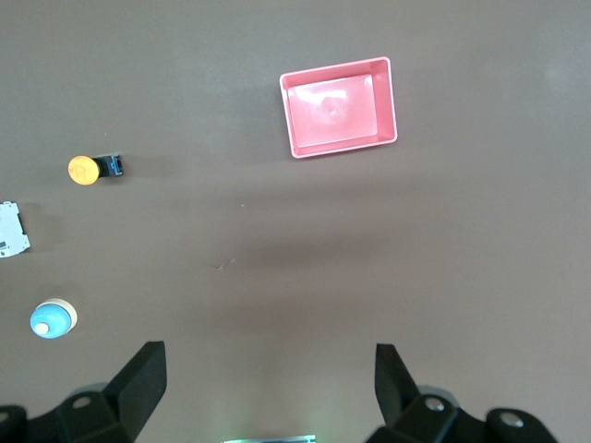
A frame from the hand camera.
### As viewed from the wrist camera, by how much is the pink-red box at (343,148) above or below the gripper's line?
Up: 5.0 inches.

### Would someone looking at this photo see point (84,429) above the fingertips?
No.

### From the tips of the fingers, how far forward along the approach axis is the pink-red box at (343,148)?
14.5 inches.

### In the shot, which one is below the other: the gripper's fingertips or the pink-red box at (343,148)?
The gripper's fingertips.

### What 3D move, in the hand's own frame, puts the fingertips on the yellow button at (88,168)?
Left: 10.4 inches, up: 3.8 inches and forward: 12.7 inches.

